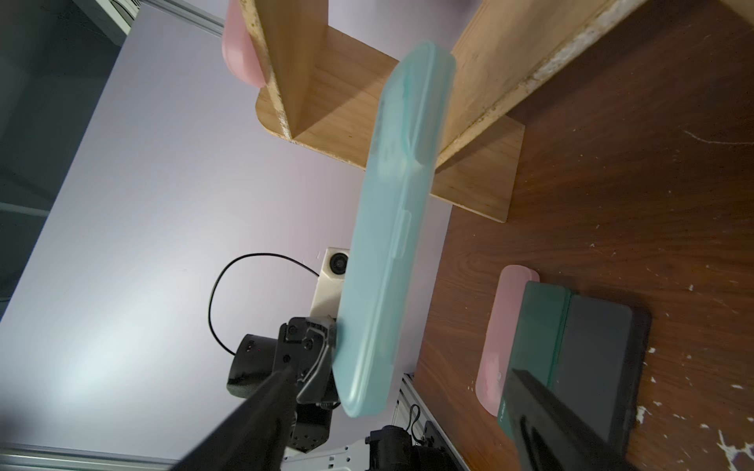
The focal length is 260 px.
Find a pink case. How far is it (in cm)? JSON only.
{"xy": [514, 275], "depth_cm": 43.7}
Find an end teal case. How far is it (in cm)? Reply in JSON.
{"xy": [409, 121], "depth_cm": 14.5}
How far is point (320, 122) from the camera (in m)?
0.441
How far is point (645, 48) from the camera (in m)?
0.340
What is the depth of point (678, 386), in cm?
22.7
